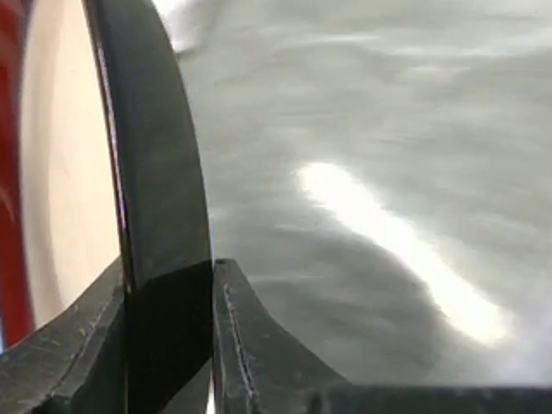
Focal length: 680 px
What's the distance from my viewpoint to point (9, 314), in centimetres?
27.1
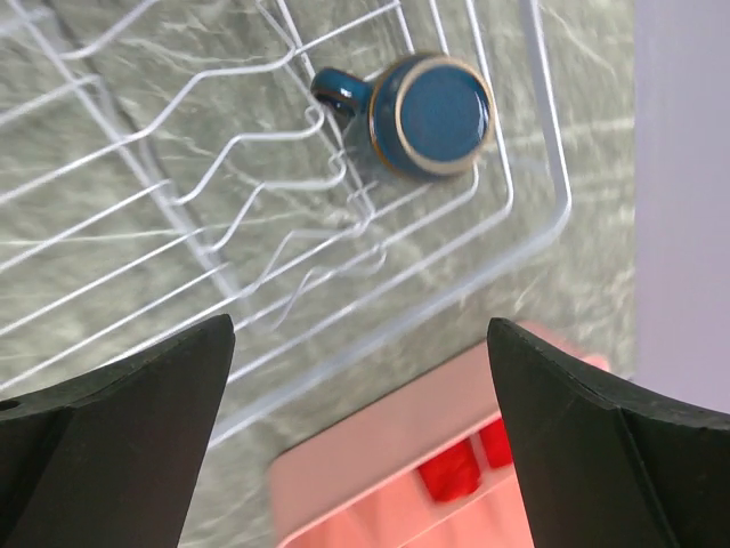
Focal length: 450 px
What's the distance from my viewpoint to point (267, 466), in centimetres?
39.3
